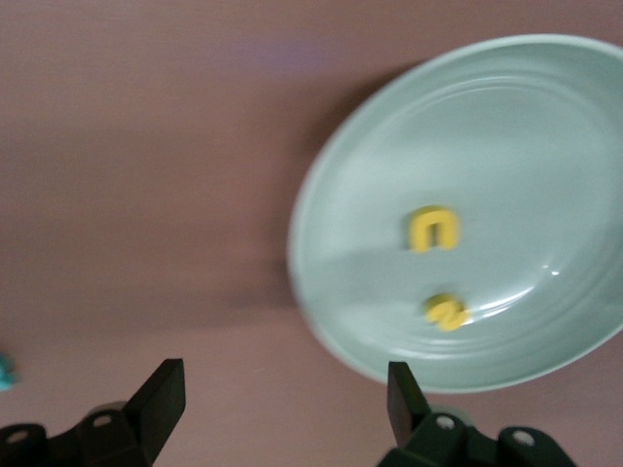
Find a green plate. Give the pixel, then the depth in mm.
column 506, row 127, 178mm
